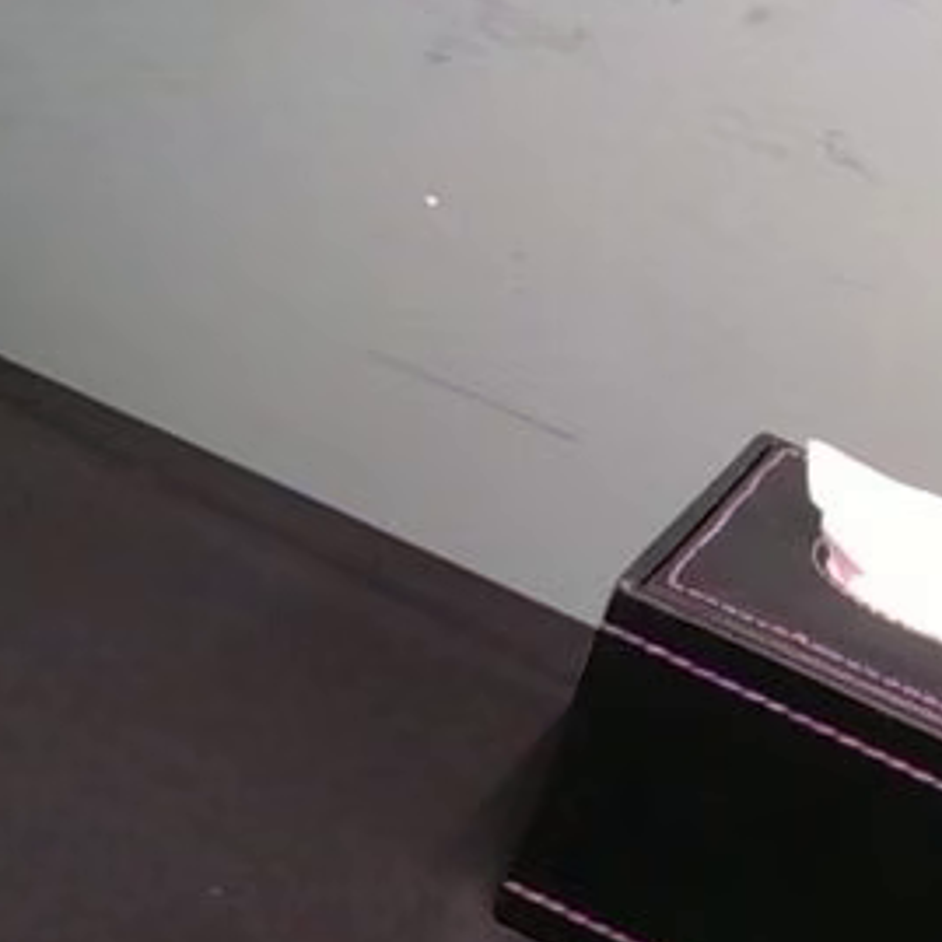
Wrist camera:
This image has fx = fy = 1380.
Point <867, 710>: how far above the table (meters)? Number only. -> 0.094
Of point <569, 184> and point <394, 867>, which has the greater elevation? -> point <569, 184>
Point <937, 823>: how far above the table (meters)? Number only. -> 0.077
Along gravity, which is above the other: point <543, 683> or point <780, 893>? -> point <780, 893>
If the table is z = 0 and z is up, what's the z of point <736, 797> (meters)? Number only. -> 0.062
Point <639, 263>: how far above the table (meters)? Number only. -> 0.056
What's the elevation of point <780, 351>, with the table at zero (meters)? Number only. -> 0.044
